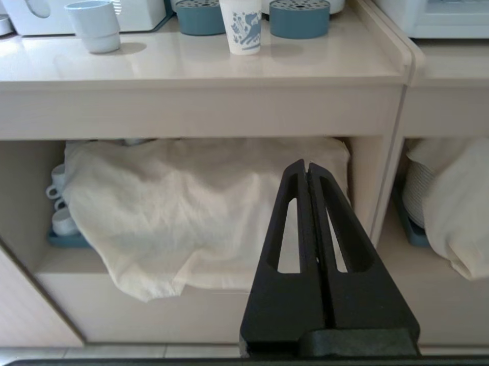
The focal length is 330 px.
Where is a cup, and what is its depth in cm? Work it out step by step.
Location: (92, 17)
Endpoints: (75, 32), (117, 20)
Size in pixels = sqrt((117 - 75)^2 + (32 - 20)^2) = 44 px
Real size ≈ 7.2 cm
Depth = focal length * real size / size in pixels = 330 * 7.2 / 44 = 54.0 cm
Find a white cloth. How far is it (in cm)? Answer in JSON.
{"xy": [169, 199], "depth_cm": 78.2}
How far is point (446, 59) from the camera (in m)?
0.529
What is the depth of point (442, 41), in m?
0.591
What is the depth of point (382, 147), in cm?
57.1
